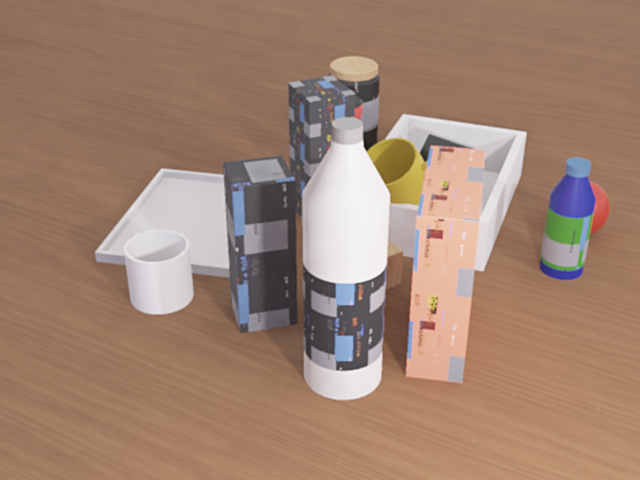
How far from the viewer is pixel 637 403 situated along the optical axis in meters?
0.995

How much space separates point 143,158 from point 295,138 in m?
0.338

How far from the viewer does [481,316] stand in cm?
113.2

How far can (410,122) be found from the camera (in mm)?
1469

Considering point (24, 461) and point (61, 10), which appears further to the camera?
point (61, 10)

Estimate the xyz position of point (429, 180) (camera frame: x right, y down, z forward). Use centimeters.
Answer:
(11.9, -6.5, 98.9)

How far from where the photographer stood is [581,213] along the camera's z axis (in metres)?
1.149

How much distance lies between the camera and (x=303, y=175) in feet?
4.246

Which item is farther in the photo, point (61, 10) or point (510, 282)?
point (61, 10)

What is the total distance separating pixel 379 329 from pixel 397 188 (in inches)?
10.98

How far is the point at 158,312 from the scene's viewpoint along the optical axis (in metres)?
1.134

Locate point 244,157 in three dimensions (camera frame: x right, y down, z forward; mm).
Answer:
(-126, -138, 1512)

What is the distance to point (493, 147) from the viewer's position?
1440 mm

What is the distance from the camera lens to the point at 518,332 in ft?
3.623

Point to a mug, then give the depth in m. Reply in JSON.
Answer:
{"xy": [159, 278], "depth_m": 1.108}

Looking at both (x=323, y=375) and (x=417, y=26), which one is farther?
(x=417, y=26)

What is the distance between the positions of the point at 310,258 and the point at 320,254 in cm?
1.8

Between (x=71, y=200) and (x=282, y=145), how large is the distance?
0.371 metres
